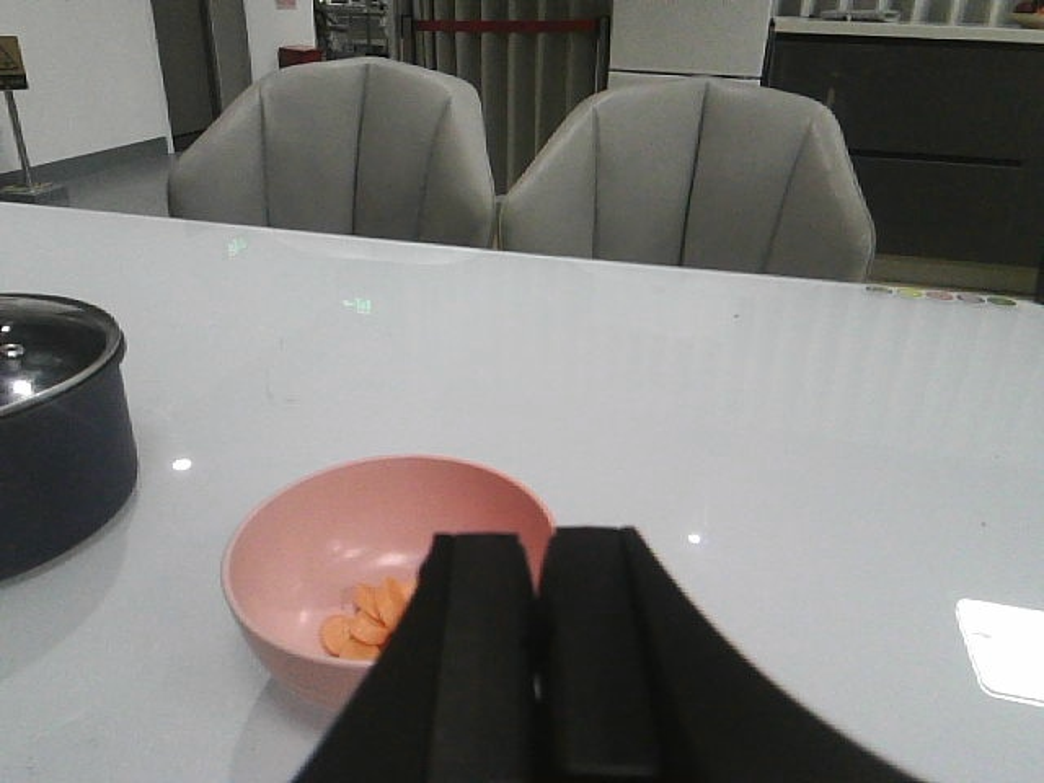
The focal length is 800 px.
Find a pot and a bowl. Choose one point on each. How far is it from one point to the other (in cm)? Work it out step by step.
Pot: pixel (57, 431), depth ≈ 37.9 cm
Bowl: pixel (296, 557), depth ≈ 38.0 cm
Offset in the image plane ≈ 12.6 cm
Depth offset = 38.0 - 37.9 = 0.1 cm
Straight-line distance = sqrt(offset in the image plane^2 + depth offset^2) = sqrt(12.6^2 + 0.1^2) = 12.6 cm
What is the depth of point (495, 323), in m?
0.710
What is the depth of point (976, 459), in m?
0.519
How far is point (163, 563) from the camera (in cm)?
40.5
